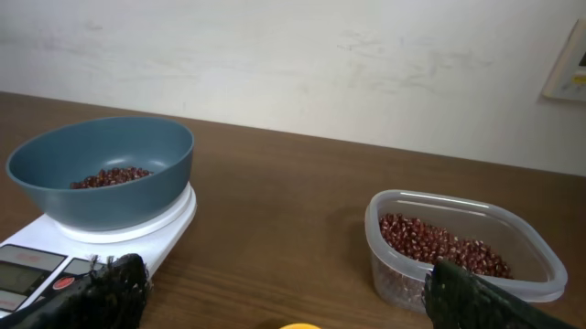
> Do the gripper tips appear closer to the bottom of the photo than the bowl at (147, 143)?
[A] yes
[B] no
[A] yes
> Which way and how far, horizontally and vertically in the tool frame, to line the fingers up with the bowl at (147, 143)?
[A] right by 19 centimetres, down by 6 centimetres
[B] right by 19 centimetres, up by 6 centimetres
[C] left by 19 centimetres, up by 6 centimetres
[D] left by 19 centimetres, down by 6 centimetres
[D] left by 19 centimetres, down by 6 centimetres
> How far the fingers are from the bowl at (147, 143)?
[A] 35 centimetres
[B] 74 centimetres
[A] 35 centimetres
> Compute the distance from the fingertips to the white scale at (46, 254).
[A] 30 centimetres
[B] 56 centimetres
[A] 30 centimetres
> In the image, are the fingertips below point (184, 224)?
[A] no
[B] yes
[B] yes
